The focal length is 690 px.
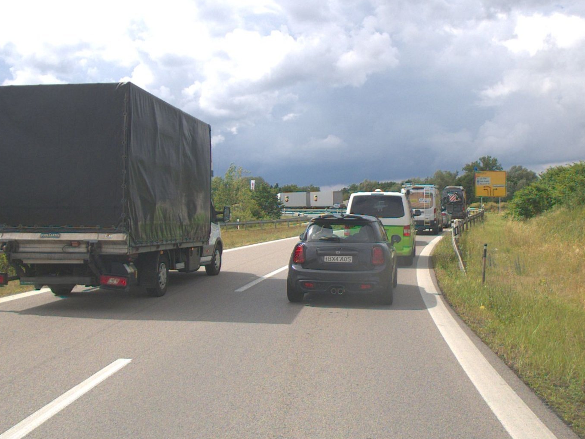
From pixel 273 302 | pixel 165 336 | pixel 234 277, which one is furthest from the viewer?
pixel 234 277

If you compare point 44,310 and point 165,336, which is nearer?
point 165,336

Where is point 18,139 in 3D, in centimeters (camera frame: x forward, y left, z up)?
(1001, 392, 109)

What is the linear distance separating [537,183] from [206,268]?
58.0 metres

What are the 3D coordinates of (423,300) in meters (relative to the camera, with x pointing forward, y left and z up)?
(11.70, -2.22, -1.30)

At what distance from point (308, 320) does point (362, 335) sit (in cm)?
127

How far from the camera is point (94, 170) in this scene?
9807mm

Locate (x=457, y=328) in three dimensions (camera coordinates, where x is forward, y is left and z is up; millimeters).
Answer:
(8997, -2153, -1354)

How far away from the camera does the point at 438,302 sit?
11519mm

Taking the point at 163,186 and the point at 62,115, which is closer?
the point at 62,115

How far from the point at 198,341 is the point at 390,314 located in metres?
3.45

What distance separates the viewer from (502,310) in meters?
10.2

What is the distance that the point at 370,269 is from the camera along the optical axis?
10.9m

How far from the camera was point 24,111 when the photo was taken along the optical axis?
10007 millimetres

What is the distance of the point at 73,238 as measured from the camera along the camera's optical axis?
978 centimetres

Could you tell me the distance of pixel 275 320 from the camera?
961cm

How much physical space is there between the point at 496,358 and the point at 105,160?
5.77 meters

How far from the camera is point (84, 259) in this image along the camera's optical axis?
32.3 ft

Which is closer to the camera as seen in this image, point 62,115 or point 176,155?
point 62,115

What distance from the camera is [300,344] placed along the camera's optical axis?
26.4 feet

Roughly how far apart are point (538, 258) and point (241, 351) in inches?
542

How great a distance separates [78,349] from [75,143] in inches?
129

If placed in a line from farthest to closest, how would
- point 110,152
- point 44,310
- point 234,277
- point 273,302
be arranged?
point 234,277 → point 273,302 → point 44,310 → point 110,152
